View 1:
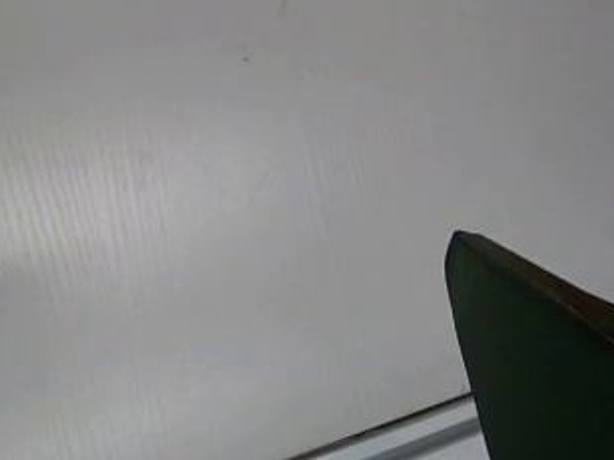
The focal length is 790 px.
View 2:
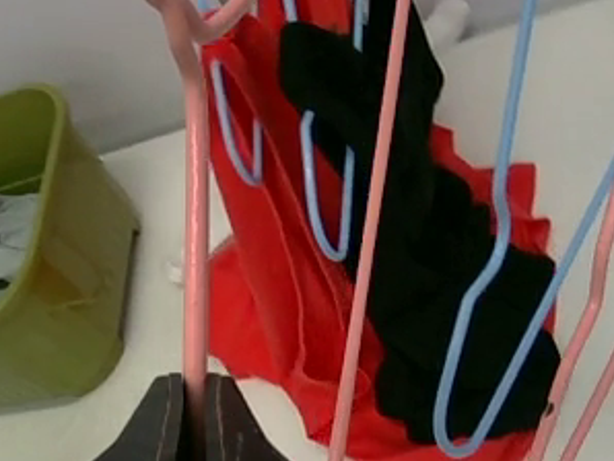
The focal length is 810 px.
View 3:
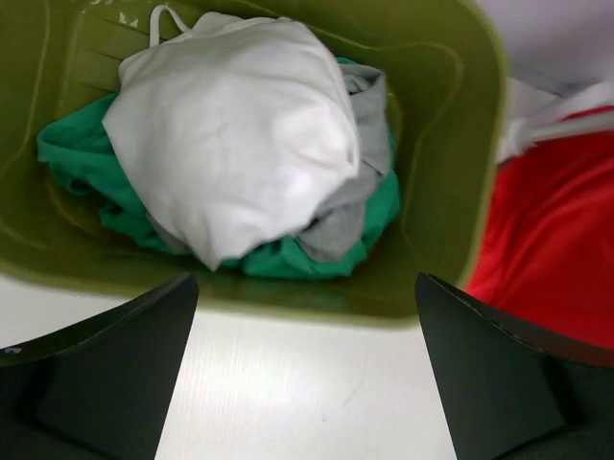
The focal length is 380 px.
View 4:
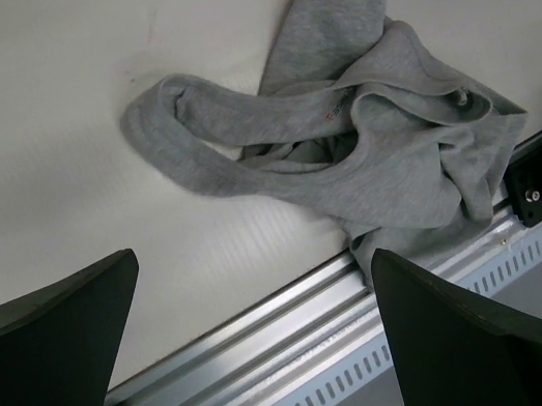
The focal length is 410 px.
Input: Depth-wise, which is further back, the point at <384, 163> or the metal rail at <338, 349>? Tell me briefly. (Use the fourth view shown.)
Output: The metal rail at <338, 349>, it's more distant.
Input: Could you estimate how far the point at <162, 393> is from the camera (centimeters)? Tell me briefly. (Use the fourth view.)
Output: 32.2 centimetres or so.
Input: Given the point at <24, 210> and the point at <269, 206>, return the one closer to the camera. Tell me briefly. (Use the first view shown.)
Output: The point at <24, 210> is nearer the lens.
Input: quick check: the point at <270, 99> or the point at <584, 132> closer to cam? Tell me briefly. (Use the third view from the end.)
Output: The point at <270, 99> is closer to the camera.
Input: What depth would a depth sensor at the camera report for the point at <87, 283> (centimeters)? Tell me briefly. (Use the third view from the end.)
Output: The point at <87, 283> sits about 68.6 centimetres away.
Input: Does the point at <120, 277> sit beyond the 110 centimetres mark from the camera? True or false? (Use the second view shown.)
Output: false
